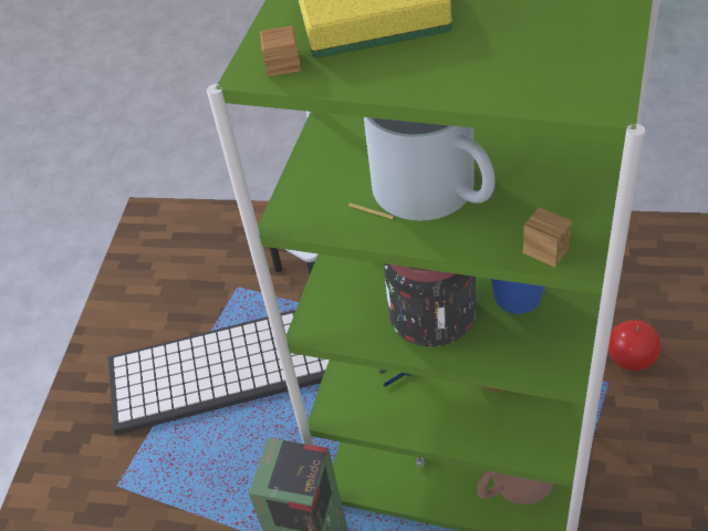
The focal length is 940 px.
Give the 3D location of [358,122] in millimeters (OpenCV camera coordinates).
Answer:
(5, -137, 899)

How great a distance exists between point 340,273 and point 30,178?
201.8 centimetres

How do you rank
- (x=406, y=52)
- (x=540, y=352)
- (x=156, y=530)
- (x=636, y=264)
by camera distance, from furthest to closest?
(x=636, y=264) → (x=156, y=530) → (x=540, y=352) → (x=406, y=52)

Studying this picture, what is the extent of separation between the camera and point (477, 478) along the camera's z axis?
116.5 centimetres

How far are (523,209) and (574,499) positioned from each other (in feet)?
1.184

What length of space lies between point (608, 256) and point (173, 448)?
738mm

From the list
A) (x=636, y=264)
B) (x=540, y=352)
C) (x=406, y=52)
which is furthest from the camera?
(x=636, y=264)

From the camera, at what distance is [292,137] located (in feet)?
9.036

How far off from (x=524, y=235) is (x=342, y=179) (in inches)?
7.21

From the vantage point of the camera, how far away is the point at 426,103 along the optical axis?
0.659 m

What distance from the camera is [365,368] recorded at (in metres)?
1.096

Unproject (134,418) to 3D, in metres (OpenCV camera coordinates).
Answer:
(-0.298, 0.208, 1.270)

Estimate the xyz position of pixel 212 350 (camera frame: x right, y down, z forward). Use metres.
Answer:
(-0.200, 0.120, 1.332)

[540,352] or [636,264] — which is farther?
[636,264]

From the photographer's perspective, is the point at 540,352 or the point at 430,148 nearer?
the point at 430,148

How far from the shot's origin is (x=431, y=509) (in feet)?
3.752

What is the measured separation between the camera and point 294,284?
1.421m

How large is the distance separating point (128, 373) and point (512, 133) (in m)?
0.704

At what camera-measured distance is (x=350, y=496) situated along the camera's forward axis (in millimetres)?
1166

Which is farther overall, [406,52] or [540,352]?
[540,352]

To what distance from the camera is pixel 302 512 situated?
3.228 feet

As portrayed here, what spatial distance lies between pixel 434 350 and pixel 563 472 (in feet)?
0.686

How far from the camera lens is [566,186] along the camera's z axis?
0.814 meters
